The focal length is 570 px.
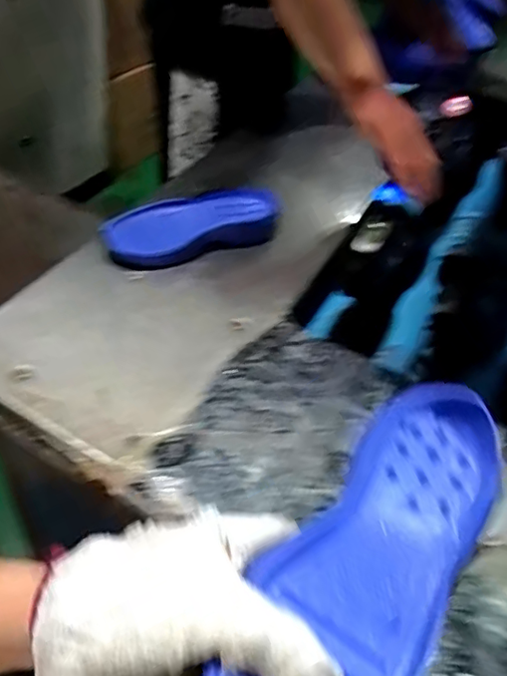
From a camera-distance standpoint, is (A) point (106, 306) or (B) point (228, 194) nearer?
(A) point (106, 306)

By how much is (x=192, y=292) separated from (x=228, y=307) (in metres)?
0.042

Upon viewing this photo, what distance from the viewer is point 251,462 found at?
44.9 centimetres

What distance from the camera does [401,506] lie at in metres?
0.291

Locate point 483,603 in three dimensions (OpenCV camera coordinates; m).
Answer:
(0.156, 0.181, 0.401)

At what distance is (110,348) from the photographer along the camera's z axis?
0.518m

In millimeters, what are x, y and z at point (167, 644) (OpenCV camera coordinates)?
(-35, 122, 226)

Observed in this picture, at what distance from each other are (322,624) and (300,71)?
0.884 metres

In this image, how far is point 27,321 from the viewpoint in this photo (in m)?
0.523

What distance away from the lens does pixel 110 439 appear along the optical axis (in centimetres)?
45.4

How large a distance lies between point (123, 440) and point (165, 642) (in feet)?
0.802

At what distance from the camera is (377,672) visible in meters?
0.257

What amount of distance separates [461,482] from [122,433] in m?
0.265

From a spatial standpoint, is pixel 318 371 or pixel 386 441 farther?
pixel 318 371

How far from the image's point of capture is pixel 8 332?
509 millimetres

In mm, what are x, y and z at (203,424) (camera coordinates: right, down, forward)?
(-42, 71, 468)

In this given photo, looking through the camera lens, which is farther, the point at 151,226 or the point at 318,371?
the point at 151,226

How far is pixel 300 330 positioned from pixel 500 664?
30.7 centimetres

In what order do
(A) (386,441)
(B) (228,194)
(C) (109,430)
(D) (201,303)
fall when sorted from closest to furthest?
1. (A) (386,441)
2. (C) (109,430)
3. (D) (201,303)
4. (B) (228,194)

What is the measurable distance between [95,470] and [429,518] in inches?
10.06

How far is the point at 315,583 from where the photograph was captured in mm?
267

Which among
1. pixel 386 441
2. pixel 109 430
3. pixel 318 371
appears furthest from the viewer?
pixel 318 371

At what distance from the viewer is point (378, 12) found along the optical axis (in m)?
1.075
